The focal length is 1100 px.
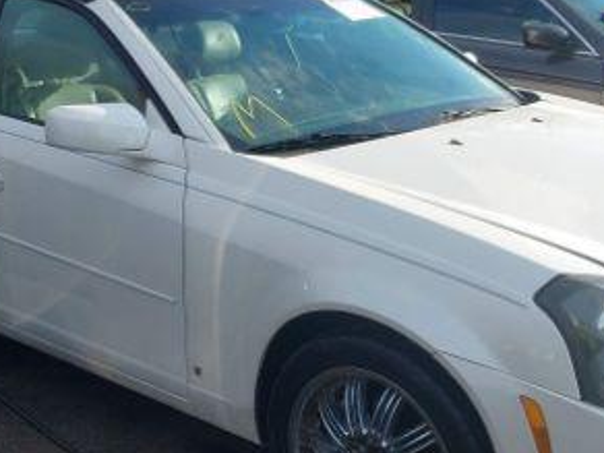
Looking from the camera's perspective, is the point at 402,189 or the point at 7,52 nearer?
the point at 402,189

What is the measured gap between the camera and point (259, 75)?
12.1 feet

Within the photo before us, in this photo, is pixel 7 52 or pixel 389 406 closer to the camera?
pixel 389 406

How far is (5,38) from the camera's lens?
404 centimetres

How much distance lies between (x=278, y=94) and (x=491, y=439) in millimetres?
1458

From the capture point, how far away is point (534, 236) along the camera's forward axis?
2.80 metres

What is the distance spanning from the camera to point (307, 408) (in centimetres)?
313

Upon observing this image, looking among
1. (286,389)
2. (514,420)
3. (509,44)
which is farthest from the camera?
(509,44)

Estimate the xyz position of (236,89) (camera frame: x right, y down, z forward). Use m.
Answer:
(-0.21, -0.44, 3.59)

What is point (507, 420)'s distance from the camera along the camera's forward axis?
2656mm

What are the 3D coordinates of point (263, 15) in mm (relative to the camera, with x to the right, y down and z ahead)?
(-138, -759, 3979)

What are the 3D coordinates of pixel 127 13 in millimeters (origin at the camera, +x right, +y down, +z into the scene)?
(-584, -712, 3693)

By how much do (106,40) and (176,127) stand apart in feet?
1.61

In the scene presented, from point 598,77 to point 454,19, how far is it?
3.74 feet

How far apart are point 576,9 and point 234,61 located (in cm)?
366

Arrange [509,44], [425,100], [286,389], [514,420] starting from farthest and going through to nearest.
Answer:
[509,44], [425,100], [286,389], [514,420]

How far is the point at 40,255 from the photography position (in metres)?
3.77

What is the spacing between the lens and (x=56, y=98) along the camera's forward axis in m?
3.87

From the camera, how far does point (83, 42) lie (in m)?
3.78

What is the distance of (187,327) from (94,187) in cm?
57

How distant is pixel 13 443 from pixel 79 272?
0.72 metres

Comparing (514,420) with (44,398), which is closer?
(514,420)

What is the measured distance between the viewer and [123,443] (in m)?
3.88
